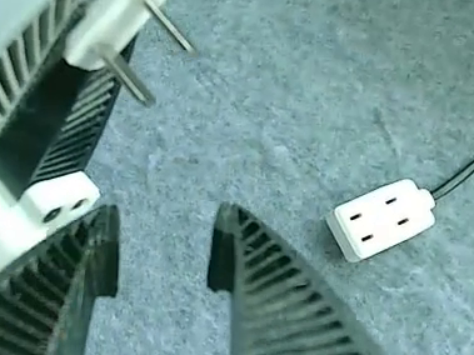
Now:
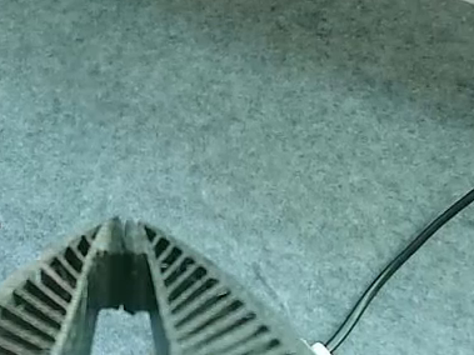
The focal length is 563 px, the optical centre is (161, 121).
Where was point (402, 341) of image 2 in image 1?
out of view
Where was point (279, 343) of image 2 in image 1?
on the gripper
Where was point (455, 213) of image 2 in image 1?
out of view
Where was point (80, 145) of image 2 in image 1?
out of view
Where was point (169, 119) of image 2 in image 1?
out of view
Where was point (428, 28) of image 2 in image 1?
out of view
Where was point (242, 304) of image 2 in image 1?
on the gripper
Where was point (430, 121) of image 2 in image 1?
out of view
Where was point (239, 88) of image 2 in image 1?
out of view
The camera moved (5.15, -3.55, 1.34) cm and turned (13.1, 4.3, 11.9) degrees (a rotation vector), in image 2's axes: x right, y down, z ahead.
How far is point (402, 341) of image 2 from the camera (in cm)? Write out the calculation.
Match in image 1: out of view, so can't triangulate
Estimated depth: about 29.9 cm
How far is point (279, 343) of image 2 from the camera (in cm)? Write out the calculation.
Match in image 1: it moves with the camera, so can't triangulate
Estimated depth: about 8.6 cm
